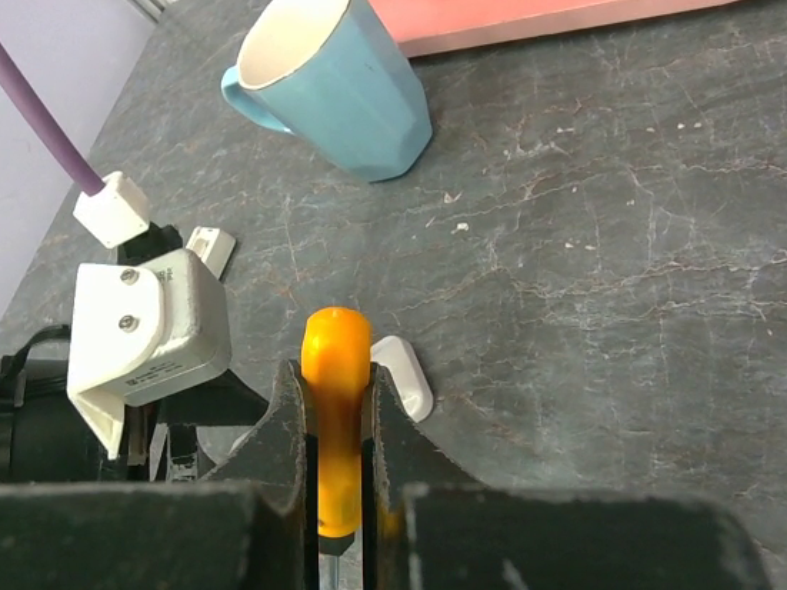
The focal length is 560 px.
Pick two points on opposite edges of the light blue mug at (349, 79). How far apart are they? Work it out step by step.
Real size ≈ 12.4 cm
Opposite edges: (260, 17), (430, 135)
Apparent size = √((430 - 260)² + (135 - 17)²) = 207 px
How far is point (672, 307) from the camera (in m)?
0.238
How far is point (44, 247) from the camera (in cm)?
69.2
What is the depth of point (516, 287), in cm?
28.5
